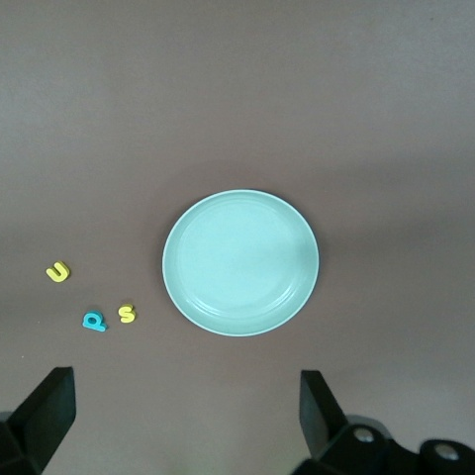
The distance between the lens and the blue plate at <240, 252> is 20 in.
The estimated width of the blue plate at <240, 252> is 8 in.
